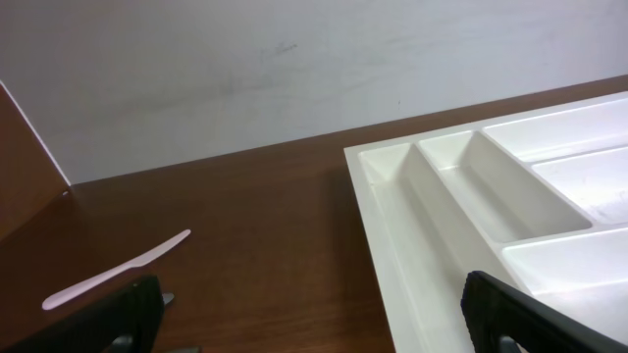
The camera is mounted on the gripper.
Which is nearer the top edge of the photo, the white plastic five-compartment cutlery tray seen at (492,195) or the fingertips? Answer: The white plastic five-compartment cutlery tray seen at (492,195) is nearer the top of the photo than the fingertips.
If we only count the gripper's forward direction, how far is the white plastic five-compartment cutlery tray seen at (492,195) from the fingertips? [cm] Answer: 24.8 cm in the pointing direction.
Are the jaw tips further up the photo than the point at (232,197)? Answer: No.
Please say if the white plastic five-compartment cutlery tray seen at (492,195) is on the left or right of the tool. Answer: I'm going with right.
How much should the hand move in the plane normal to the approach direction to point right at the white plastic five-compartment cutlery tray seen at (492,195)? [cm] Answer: Move 20.3 cm right and 10.7 cm down.
